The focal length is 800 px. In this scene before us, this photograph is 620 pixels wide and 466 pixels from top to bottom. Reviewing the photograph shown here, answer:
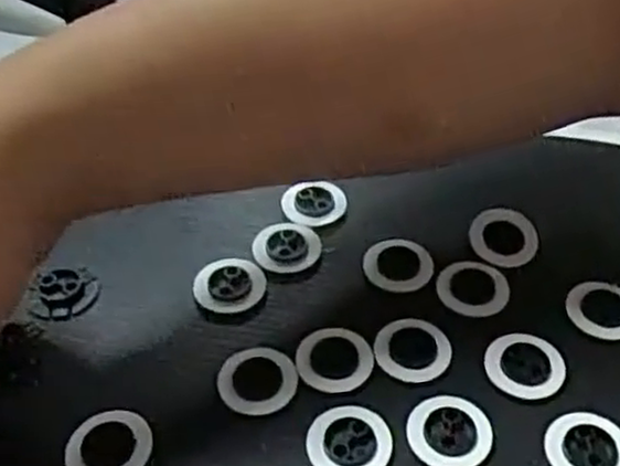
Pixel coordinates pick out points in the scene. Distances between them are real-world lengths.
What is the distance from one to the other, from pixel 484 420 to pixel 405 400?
28 millimetres

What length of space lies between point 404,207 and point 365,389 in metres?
0.094

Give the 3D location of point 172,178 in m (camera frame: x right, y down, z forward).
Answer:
(-0.044, -0.017, 0.258)

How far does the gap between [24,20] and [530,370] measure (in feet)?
1.198

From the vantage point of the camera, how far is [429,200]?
34.7 centimetres

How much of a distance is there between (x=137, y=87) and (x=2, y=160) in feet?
0.138

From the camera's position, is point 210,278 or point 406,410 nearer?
point 406,410

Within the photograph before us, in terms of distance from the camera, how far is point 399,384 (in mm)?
286

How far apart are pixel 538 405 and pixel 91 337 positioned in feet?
0.549

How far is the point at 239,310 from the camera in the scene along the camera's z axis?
313 millimetres

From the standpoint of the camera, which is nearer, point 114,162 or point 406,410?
point 114,162

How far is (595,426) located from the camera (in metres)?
0.268

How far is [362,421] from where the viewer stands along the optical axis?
27.3 cm

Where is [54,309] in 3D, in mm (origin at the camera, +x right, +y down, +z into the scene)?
(-99, 30, 316)

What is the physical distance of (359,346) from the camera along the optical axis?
0.296 m

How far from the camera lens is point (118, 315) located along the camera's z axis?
31.7 cm

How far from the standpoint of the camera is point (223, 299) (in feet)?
1.040

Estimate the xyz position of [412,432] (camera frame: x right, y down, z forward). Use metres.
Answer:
(0.035, 0.067, 0.271)

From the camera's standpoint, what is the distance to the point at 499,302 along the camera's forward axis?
31.1cm

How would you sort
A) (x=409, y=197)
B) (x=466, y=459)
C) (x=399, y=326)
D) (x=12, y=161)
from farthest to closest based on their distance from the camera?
(x=409, y=197) > (x=399, y=326) > (x=466, y=459) > (x=12, y=161)

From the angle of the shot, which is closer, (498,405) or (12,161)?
(12,161)

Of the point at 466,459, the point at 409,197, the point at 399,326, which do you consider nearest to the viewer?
the point at 466,459
